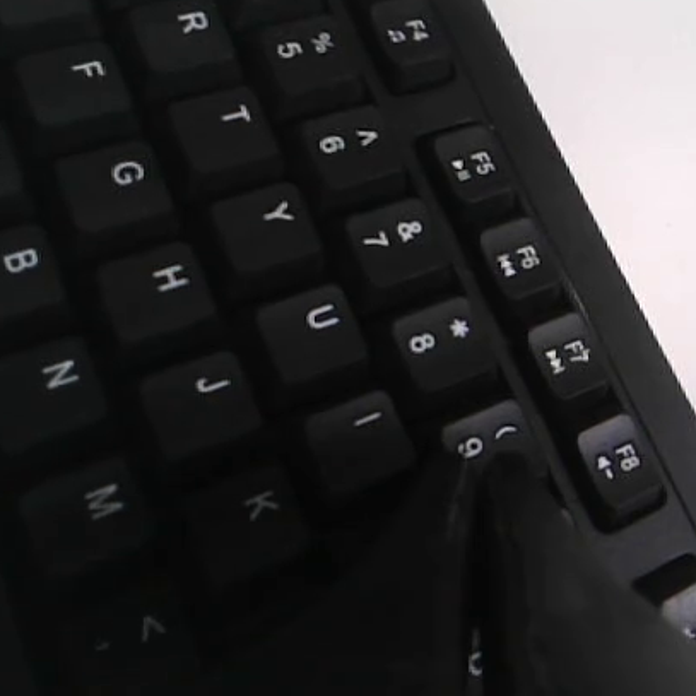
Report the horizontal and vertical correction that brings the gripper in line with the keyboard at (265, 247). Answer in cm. 3.4 cm left and 3.7 cm up
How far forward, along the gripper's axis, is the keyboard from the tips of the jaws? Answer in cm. 3.1 cm
